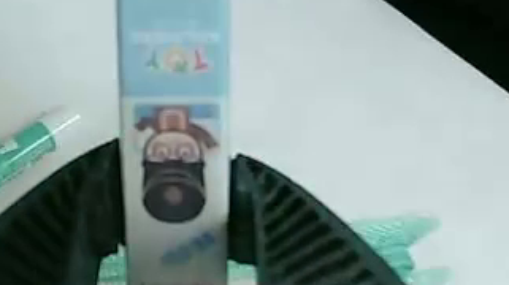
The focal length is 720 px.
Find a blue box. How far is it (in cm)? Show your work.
Location: (172, 54)
Endpoints: (121, 161), (227, 161)
Apparent size = 227 - 121 = 106 px
Physical size ≈ 1.9 cm
Distance = focal length * physical size / apparent size = 720 * 1.9 / 106 = 12.9 cm
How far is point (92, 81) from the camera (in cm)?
46.0
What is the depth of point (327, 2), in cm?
54.8
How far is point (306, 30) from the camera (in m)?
0.52
